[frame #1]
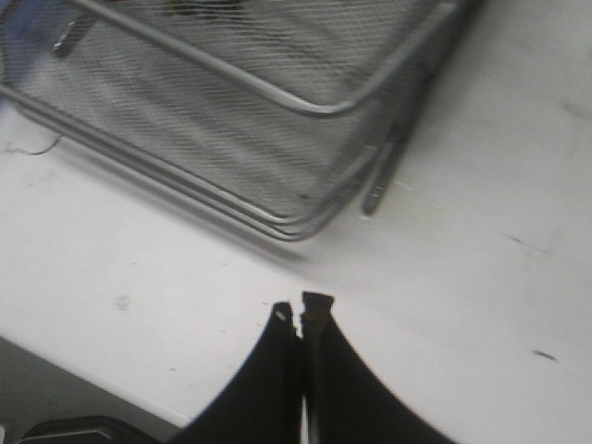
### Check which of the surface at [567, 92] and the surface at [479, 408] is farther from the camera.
the surface at [567, 92]

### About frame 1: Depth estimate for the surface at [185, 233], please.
327 mm

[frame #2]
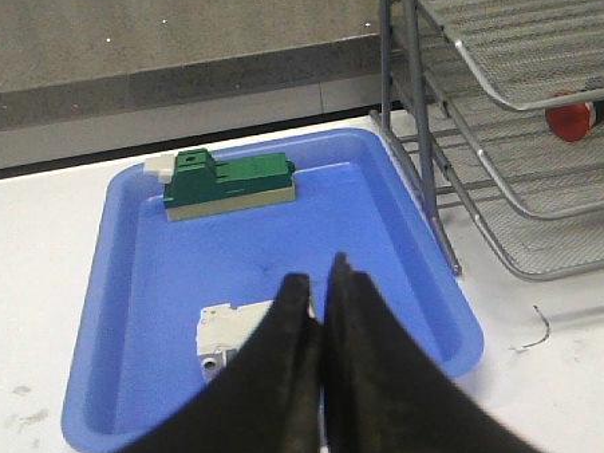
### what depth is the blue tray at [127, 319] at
502 mm

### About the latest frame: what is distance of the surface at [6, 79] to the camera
677 mm

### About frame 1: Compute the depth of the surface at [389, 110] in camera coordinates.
217 mm

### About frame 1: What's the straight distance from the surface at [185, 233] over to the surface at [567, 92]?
319 mm

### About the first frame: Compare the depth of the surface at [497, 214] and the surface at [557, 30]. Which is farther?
the surface at [557, 30]

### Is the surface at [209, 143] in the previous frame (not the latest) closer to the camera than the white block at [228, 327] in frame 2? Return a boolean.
true

